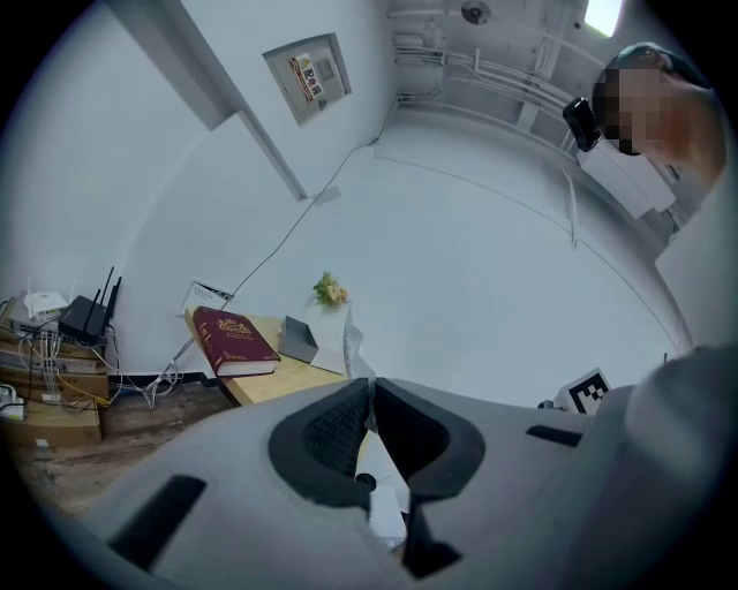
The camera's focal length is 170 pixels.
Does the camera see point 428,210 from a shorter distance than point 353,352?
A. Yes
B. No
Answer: B. No
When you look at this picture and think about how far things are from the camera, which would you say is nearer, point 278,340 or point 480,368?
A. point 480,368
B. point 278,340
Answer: B. point 278,340
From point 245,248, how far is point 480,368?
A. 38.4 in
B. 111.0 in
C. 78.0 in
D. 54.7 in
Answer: D. 54.7 in
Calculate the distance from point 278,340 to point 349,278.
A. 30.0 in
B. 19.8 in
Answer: B. 19.8 in
